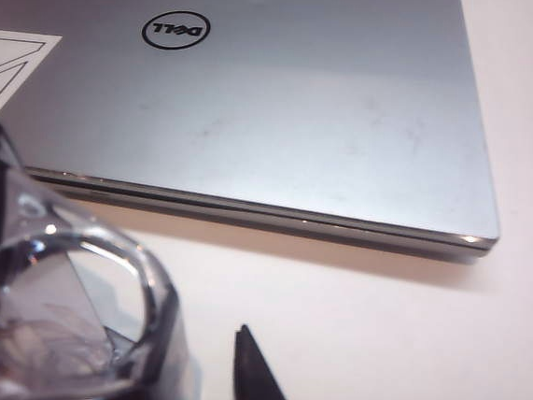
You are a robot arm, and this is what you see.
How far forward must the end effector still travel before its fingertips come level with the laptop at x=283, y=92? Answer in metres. 0.139 m
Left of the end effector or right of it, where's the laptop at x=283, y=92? right
